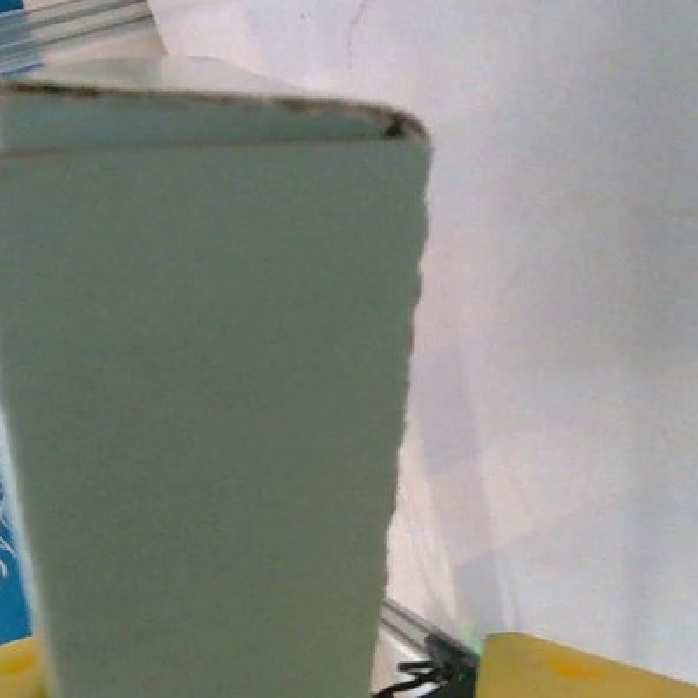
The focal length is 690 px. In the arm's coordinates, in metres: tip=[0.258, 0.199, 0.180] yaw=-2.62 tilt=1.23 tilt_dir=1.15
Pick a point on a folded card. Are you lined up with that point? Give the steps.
Folded card: at (199, 433)
Where the gripper would land if it went straight down: right of the image
Error right in the image ~ -0.013 m
Error up in the image ~ 0.046 m
Image right, in the arm's axes = (cos(yaw), sin(yaw)) = (cos(-2.62), sin(-2.62)) = (-0.867, -0.498)
Image up, in the arm's axes = (-sin(yaw), cos(yaw)) = (0.498, -0.867)
Move = error right * image right + error up * image up = -0.013 * (-0.867, -0.498) + 0.046 * (0.498, -0.867) = (0.034, -0.033) m
New position = tip + move = (0.258, 0.199) + (0.034, -0.033) = (0.292, 0.166) m
Length of the move = sqrt(0.034**2 + (-0.033)**2) = 0.047 m
Lined up (within 0.02 m)? 0.047 >= 0.02, so no
